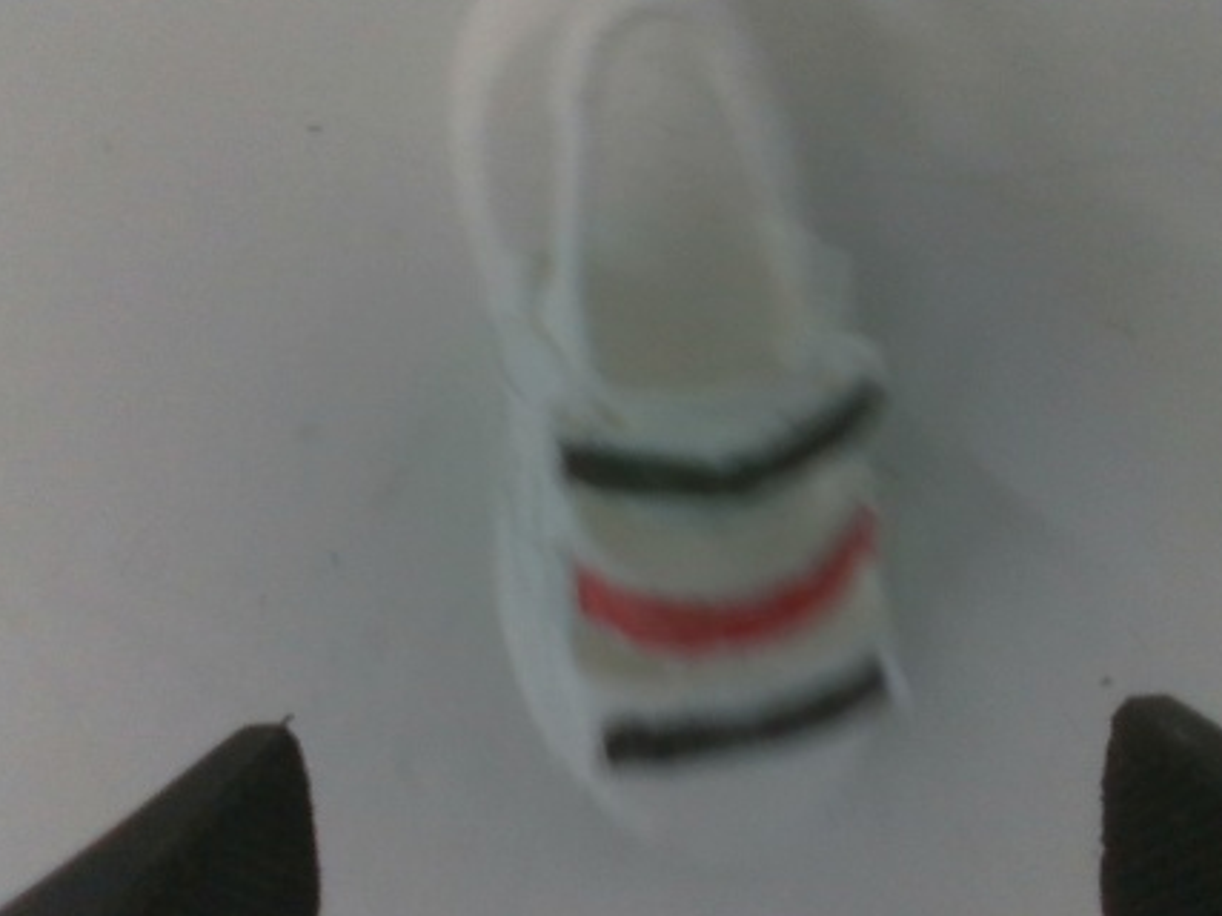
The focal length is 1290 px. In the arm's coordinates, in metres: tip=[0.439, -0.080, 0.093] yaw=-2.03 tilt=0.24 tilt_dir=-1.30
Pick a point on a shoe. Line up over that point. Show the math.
Shoe: pixel (685, 445)
Going straight down, the gripper lands at: (632, 598)
Gap right in the image ≈ 0.009 m
Gap up in the image ≈ 0.020 m
Image right, in the arm's axes = (cos(yaw), sin(yaw)) = (cos(-2.03), sin(-2.03)) = (-0.443, -0.896)
Image up, in the arm's axes = (-sin(yaw), cos(yaw)) = (0.896, -0.443)
Move = gap right × image right + gap up × image up = 0.009 × (-0.443, -0.896) + 0.020 × (0.896, -0.443) = (0.014, -0.017) m
Goal = tip + move = (0.439, -0.080) + (0.014, -0.017) = (0.453, -0.097) m
Distance to move = √(0.014² + (-0.017)²) = 0.022 m
Lined up already (within 0.02 m)? 0.022 ≥ 0.02, so no
